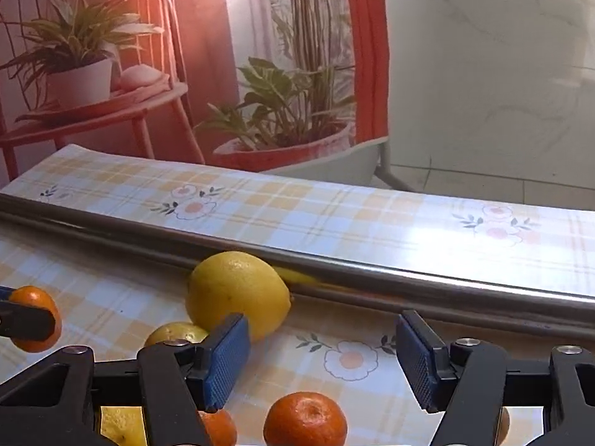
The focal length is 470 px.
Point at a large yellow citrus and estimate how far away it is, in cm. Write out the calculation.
Position in the image: (228, 281)
Endpoints: (189, 282), (288, 307)
Apparent size = √((288 - 189)² + (307 - 282)²) = 102 px
Physical size ≈ 5.9 cm
Depth = focal length × physical size / apparent size = 470 × 5.9 / 102 = 27.2 cm
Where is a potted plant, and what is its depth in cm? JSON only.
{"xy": [73, 46], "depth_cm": 78.3}
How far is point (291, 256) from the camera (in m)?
0.301
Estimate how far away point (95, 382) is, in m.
0.086
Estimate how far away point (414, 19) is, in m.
1.192
